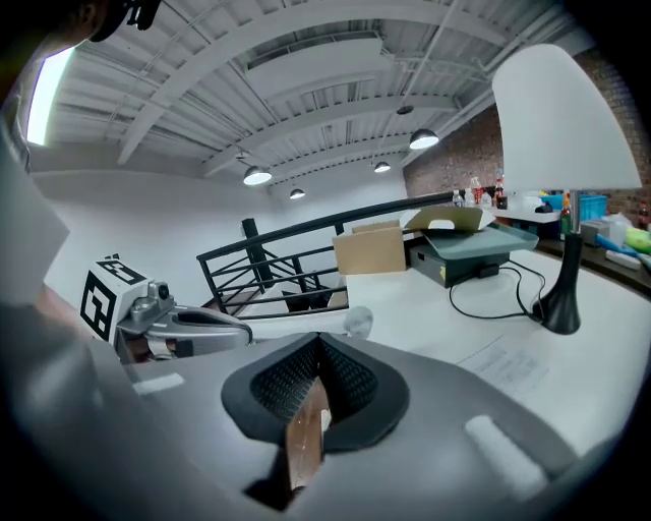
Guess how far the spot at (258, 121) is from the lens. approximately 6.7 ft
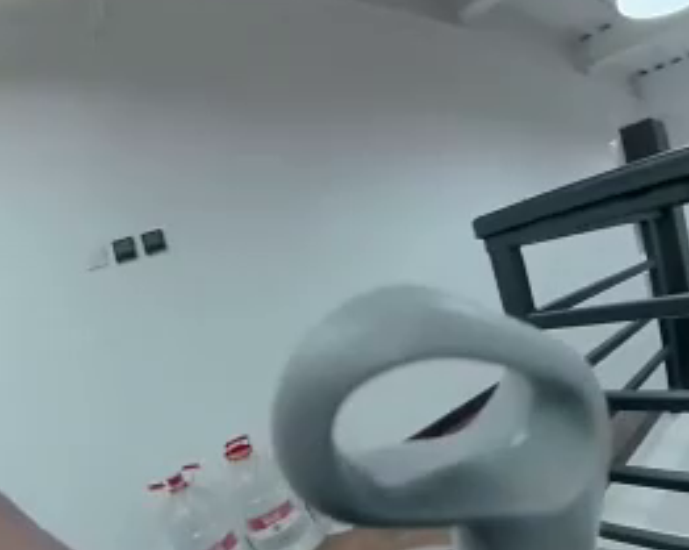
Guess how far the spot at (637, 509) is from the lens. approximately 2.5 ft
